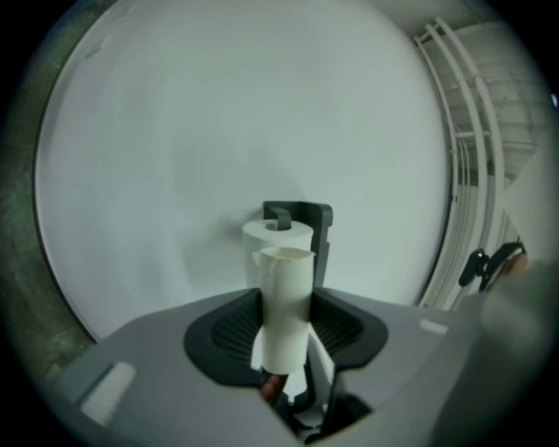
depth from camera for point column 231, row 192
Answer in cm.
23.9
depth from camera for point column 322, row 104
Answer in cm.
23.9
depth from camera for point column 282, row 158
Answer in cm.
24.9
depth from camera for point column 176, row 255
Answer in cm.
23.0
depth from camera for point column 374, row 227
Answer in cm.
31.9
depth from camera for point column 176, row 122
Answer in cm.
18.1
